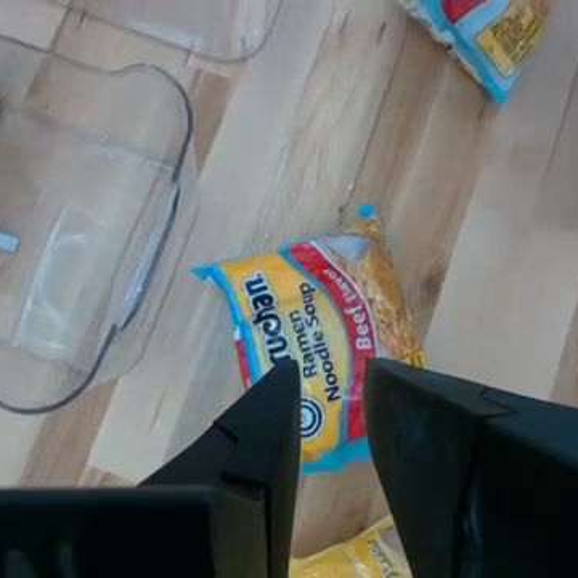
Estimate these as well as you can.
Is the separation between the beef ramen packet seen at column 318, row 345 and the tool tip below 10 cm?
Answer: no
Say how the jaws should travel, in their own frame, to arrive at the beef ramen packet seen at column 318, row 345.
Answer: right by 0.9 cm, then down by 7.0 cm, then forward by 16.6 cm
